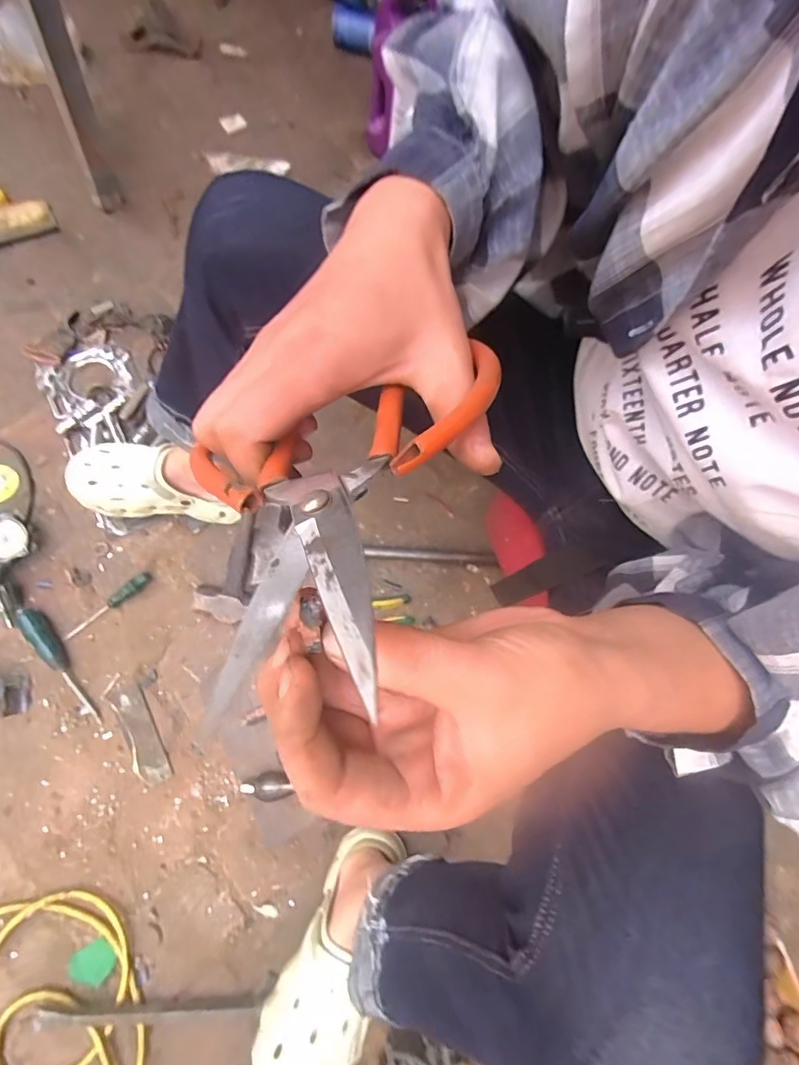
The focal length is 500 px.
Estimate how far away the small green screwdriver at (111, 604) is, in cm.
72.2
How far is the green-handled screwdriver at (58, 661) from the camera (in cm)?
68.5
